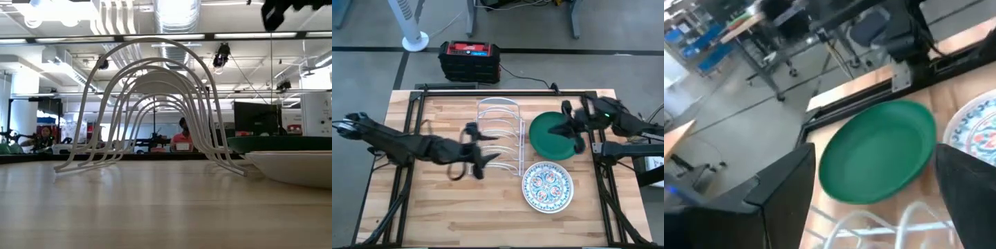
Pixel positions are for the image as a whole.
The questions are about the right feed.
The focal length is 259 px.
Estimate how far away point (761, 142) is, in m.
2.77
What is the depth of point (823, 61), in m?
3.50
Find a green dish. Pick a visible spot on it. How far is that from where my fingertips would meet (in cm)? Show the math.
Where the fingertips would meet: pixel (876, 153), depth: about 11.0 cm
Green dish: pixel (879, 154), depth: about 53.3 cm
Ahead = object depth - fingertip depth = 53.3 - 11.0 = 42.3 cm
Right of the fingertips: about 4.5 cm
Down from the fingertips: about 7.5 cm
Straight-line distance = sqrt(ahead^2 + right^2 + down^2) = sqrt(42.3^2 + 4.5^2 + 7.5^2) = 43.2 cm
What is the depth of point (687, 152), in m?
3.27
